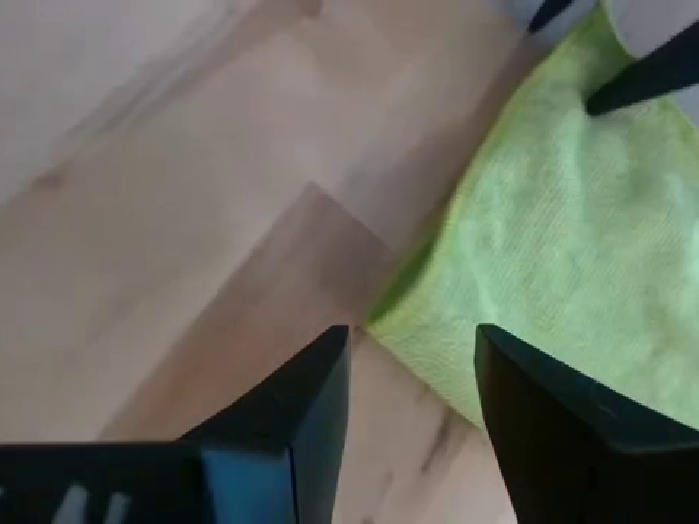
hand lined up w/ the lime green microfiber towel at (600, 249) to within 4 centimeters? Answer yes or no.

no

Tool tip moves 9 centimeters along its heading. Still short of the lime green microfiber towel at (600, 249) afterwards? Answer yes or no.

no

